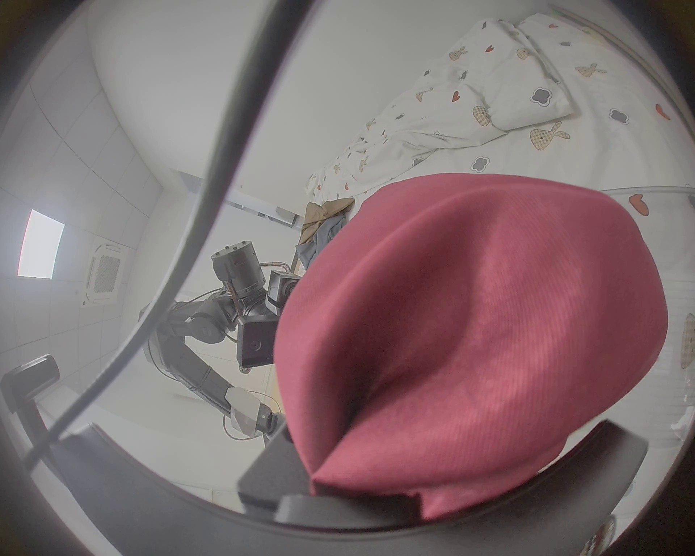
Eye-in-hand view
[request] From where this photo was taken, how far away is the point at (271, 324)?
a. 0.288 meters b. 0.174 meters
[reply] b. 0.174 meters
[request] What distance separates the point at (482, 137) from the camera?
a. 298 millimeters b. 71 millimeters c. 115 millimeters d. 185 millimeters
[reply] a. 298 millimeters
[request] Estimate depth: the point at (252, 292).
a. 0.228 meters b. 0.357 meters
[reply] a. 0.228 meters
